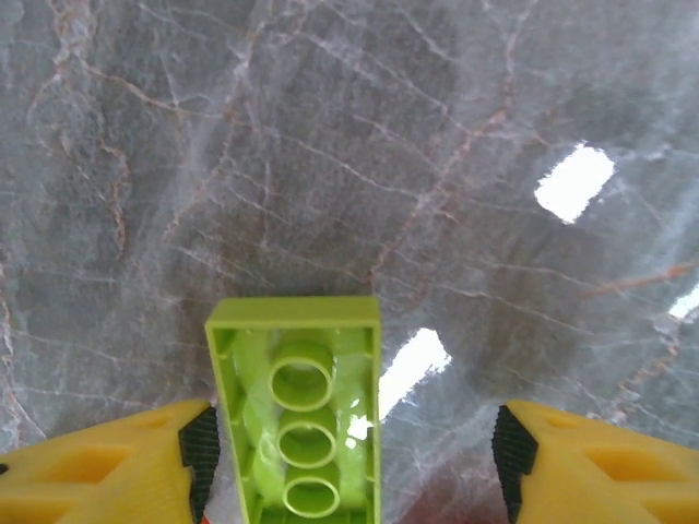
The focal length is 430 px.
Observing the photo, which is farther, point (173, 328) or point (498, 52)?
point (173, 328)

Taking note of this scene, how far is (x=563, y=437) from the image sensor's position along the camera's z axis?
0.072m

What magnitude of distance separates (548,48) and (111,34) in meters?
0.073

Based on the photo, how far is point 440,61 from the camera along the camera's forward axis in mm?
72

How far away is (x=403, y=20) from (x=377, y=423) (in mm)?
74

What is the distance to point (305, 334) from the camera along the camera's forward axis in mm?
84

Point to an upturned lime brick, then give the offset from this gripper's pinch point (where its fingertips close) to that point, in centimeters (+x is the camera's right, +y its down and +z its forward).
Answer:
(294, 415), offset (-1.3, -0.3, -0.5)

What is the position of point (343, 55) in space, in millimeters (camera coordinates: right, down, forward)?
(-2, -34, 72)

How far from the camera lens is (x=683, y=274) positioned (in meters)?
0.086

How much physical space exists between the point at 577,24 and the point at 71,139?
9.1 cm

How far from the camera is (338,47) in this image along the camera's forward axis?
0.234ft

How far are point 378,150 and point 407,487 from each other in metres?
0.087

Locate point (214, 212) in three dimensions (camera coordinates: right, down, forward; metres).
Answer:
(-0.027, -0.009, 0.083)

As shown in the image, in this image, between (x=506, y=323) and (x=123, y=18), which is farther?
(x=506, y=323)

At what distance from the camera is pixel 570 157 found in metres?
0.078

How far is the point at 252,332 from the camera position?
0.084m

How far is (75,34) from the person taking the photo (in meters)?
0.071
